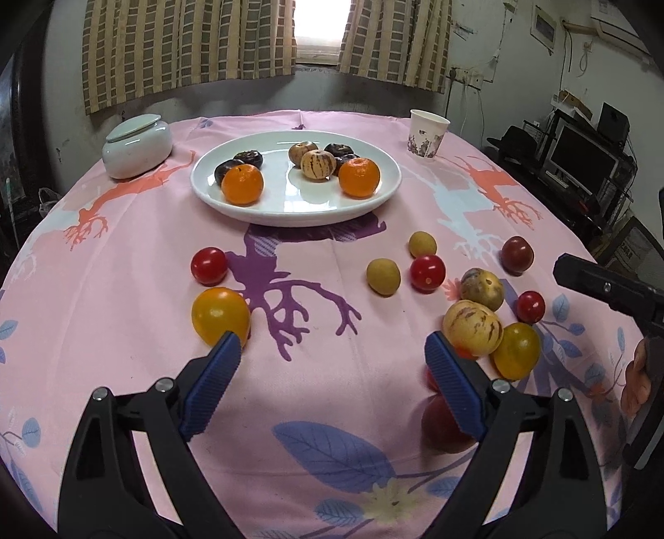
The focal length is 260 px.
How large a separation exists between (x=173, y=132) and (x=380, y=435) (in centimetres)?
63.7

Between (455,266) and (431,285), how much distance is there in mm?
55

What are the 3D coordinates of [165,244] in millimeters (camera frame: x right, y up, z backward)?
(-162, 18, -210)

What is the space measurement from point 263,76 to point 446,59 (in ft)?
2.398

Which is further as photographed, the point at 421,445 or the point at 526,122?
the point at 526,122

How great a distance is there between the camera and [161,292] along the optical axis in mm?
173

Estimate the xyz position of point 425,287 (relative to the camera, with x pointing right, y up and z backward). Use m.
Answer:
(0.075, -0.020, -0.194)

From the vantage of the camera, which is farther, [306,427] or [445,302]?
[445,302]

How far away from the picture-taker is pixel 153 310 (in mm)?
160

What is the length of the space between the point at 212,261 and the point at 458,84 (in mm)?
1331

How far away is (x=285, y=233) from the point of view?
23.3 centimetres

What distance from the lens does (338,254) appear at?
22.2cm

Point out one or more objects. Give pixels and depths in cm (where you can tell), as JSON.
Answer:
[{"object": "yellow-orange tomato", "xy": [219, 317], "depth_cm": 13.6}, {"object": "red cherry tomato", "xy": [208, 265], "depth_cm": 17.7}, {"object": "paper cup", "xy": [428, 132], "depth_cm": 36.5}, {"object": "white plate", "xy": [385, 194]}, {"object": "lidded white jar", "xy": [137, 145], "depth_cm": 28.1}]

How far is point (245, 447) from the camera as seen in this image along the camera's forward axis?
4.28 inches

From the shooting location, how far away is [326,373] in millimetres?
148

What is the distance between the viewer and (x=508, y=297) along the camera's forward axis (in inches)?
8.04

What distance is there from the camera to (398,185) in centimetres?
25.4

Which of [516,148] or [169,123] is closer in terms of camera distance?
[169,123]
